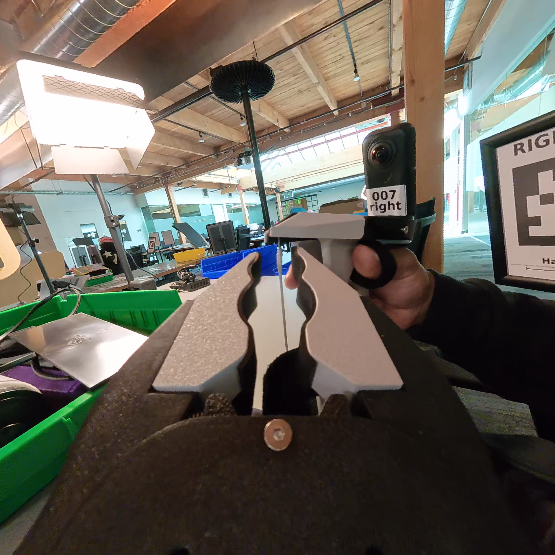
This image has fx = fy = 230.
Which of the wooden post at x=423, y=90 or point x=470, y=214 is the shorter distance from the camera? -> The wooden post at x=423, y=90.
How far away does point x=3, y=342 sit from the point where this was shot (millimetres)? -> 329 mm.
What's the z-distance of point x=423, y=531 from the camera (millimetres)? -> 38 mm.
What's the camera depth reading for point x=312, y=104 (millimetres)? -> 4978 mm.
